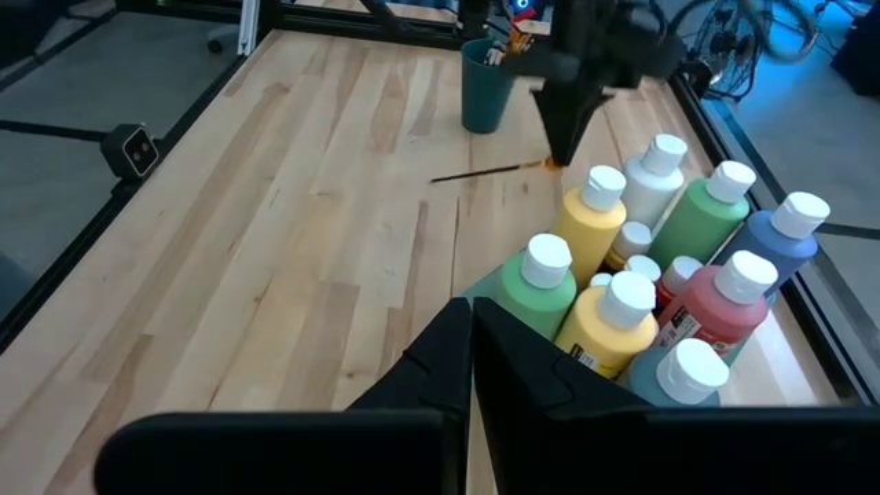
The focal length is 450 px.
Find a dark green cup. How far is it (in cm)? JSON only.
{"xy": [487, 80], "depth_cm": 56.3}
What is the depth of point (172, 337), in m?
0.383
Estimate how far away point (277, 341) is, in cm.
39.0
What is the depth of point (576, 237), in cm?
33.8
